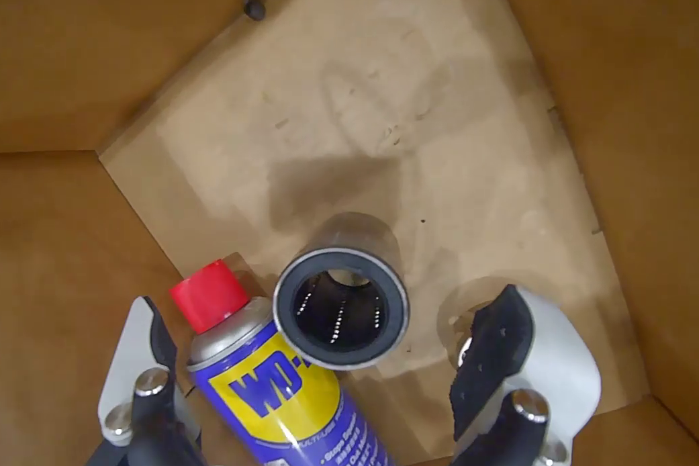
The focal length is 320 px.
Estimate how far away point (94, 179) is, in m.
0.177
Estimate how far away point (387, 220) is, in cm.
17.0
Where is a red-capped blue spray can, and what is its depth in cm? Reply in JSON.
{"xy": [281, 404], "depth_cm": 15.2}
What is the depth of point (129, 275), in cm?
17.1
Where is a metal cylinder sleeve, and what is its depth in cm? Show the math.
Location: (340, 256)
Edges: (299, 252), (401, 339)
Apparent size = √((401 − 299)² + (339 − 252)²) = 134 px
Real size ≈ 4.9 cm
Distance from the camera = focal length × real size ÷ apparent size = 320 × 4.9 ÷ 134 = 11.7 cm
